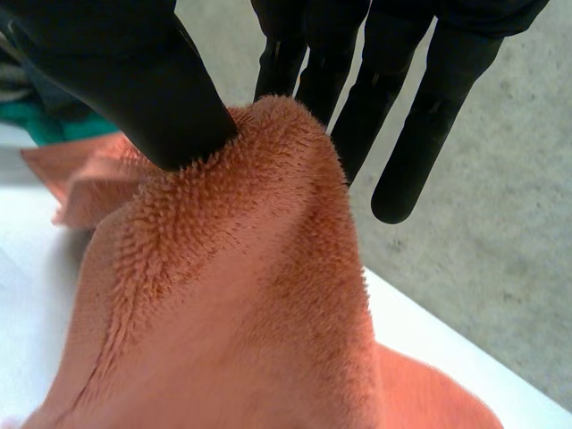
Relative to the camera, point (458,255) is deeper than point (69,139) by 6.7 in.
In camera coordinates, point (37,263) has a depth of 11.3 in.
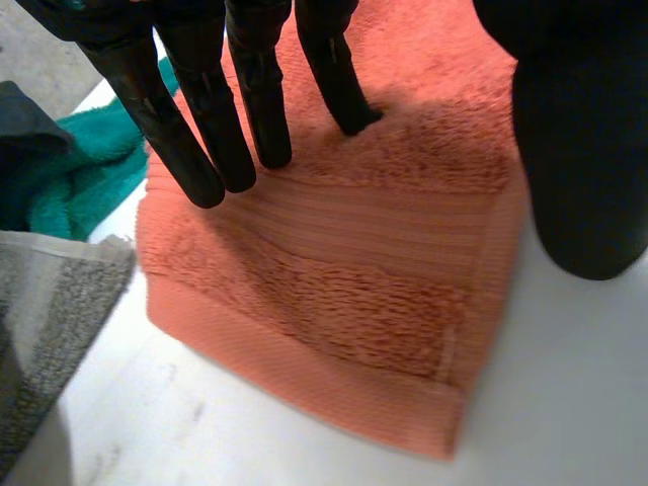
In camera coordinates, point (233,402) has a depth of 4.9 in.
